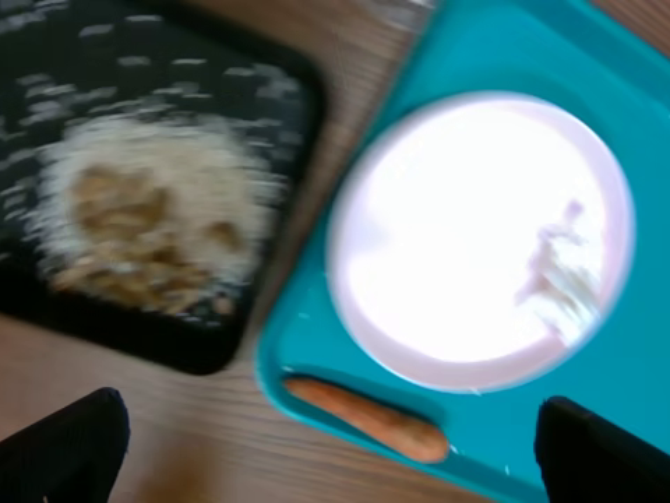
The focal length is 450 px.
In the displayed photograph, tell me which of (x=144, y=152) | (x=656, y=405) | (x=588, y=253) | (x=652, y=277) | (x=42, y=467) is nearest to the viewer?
(x=42, y=467)

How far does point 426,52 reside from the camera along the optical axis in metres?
0.250

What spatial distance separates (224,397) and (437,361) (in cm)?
14.9

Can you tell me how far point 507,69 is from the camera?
0.264 m

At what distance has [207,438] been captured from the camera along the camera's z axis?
322mm

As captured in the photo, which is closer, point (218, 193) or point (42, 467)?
point (42, 467)

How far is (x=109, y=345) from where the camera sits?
272 millimetres

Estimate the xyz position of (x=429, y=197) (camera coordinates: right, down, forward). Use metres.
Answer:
(0.057, -0.033, 0.276)

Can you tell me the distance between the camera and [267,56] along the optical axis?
0.828 feet

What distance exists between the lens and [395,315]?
29.9 centimetres

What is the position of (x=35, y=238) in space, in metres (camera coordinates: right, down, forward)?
(-0.180, -0.008, 0.269)

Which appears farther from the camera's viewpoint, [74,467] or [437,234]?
[437,234]

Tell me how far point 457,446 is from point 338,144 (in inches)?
9.42

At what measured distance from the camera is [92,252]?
0.269 m

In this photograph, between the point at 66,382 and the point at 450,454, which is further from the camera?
the point at 450,454

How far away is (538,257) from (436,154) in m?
0.093

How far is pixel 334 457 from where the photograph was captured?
1.106ft

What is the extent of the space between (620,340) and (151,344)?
1.058 feet

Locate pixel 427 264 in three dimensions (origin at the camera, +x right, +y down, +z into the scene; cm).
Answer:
(5.9, 0.8, 28.9)

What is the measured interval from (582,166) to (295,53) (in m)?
0.184

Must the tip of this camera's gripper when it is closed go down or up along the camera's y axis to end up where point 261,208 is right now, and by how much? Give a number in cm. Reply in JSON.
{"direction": "up", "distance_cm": 6.0}

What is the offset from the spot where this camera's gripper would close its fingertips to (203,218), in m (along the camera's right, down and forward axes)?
(-0.076, -0.053, 0.169)

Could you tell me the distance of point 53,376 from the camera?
0.299 meters

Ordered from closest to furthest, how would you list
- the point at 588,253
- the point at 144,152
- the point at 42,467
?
the point at 42,467 → the point at 144,152 → the point at 588,253

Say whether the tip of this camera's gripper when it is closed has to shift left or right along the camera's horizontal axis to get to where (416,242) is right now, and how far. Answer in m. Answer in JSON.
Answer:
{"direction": "right", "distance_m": 0.052}

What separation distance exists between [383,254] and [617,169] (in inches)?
5.86

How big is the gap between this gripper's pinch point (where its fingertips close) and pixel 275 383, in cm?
21.7
